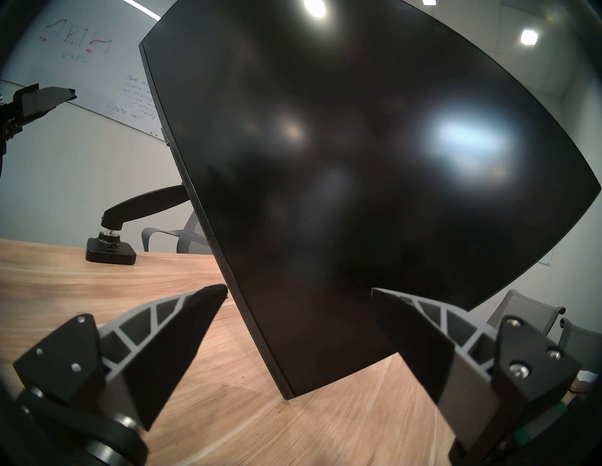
depth of the table at (98, 293) = 11.6 inches
depth of point (464, 359) = 2.2 inches
depth of point (184, 343) = 3.2 inches
